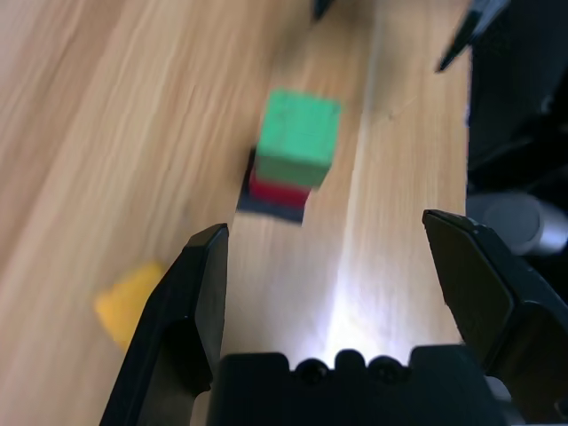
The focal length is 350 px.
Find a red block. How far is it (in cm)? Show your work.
Pixel: (275, 193)
Edge pixels: (249, 180), (306, 202)
Size in pixels = √((306 - 249)² + (202 - 180)²) = 61 px
Real size ≈ 4.3 cm
Depth = focal length · real size / size in pixels = 350 · 4.3 / 61 = 24.7 cm
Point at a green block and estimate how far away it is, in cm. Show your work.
Pixel: (298, 137)
Edge pixels: (289, 184), (305, 94)
Size in pixels = √((305 - 289)² + (184 - 94)²) = 91 px
Real size ≈ 5.3 cm
Depth = focal length · real size / size in pixels = 350 · 5.3 / 91 = 20.4 cm
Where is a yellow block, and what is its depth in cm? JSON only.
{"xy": [119, 306], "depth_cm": 18.9}
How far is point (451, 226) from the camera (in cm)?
10.5
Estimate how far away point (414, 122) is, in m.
0.29
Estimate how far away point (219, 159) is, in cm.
26.2
